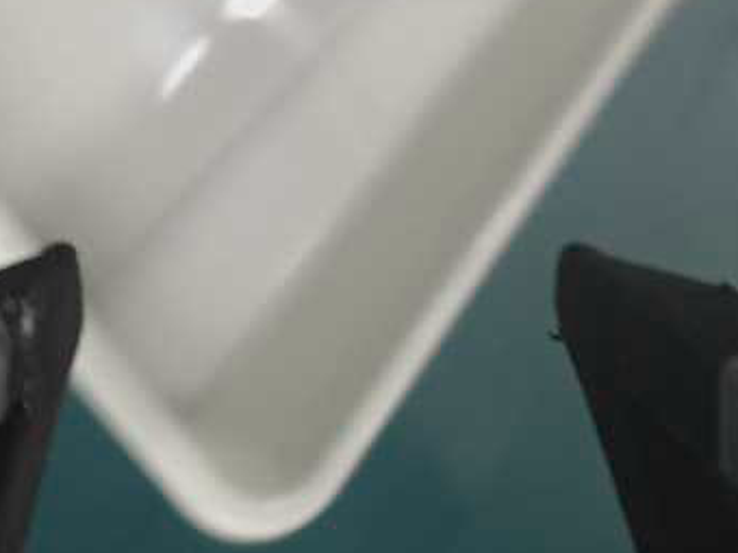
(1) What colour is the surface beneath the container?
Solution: The surface is a dark teal or blue-green.
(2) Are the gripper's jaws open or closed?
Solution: They are open.
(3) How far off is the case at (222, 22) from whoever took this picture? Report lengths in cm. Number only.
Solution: 35.0
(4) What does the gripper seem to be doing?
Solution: Probably reaching for a container's edge
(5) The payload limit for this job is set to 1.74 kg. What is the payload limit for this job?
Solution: The payload limit is 1.74 kg.
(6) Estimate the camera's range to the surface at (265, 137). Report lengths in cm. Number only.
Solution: 36.1
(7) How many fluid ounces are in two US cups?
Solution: 16 fluid ounces
